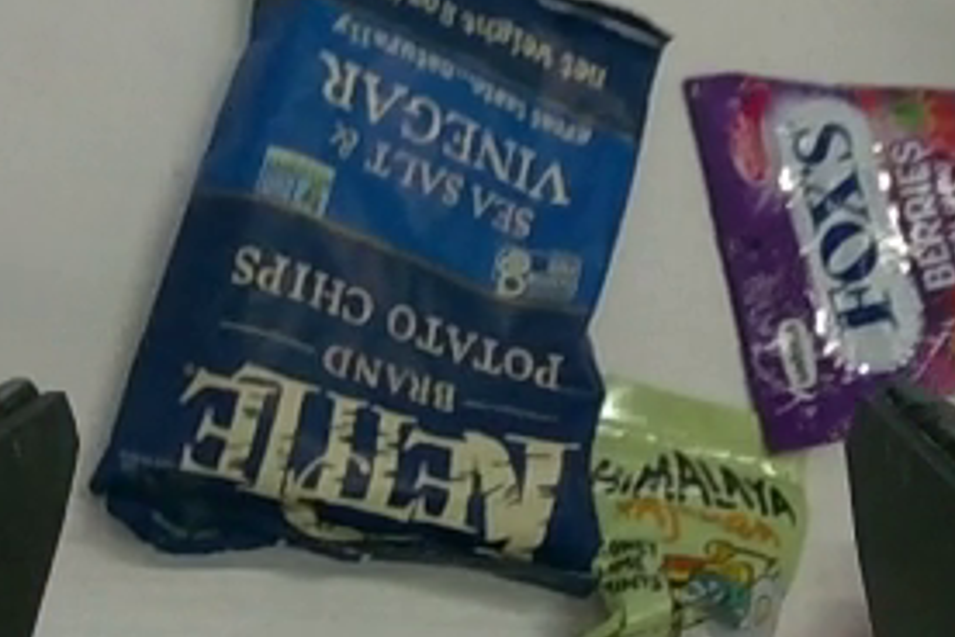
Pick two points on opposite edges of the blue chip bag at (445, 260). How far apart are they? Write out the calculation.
Physical span ≈ 12.5 cm
Opposite edges: (195, 187), (593, 304)
Span in the image = √((593 - 195)² + (304 - 187)²) = 415 px
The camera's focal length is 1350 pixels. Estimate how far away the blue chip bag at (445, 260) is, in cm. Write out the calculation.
Distance = focal length · physical span / span in the image = 1350 · 12.5 / 415 = 40.7 cm
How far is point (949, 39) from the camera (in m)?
0.552
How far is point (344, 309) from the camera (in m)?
0.383
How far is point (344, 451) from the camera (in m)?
0.366
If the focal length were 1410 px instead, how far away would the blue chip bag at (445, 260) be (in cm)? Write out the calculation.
Distance = focal length · physical span / span in the image = 1410 · 12.5 / 415 = 42.5 cm
